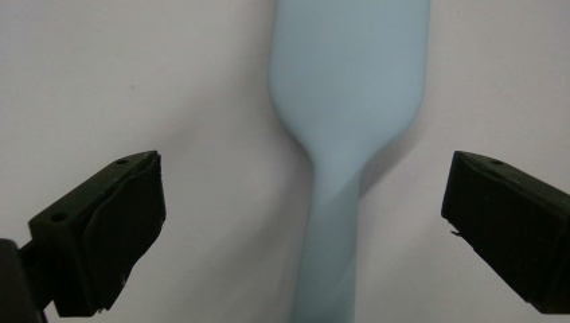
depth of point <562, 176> About 16.0 cm.
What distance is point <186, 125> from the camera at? Estimated at 15.8 cm.
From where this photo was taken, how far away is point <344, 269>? I'd estimate 12.2 cm.
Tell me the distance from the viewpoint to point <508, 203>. 7.1 cm from the camera.
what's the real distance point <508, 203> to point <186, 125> 14.2 cm
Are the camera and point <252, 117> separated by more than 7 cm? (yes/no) Yes
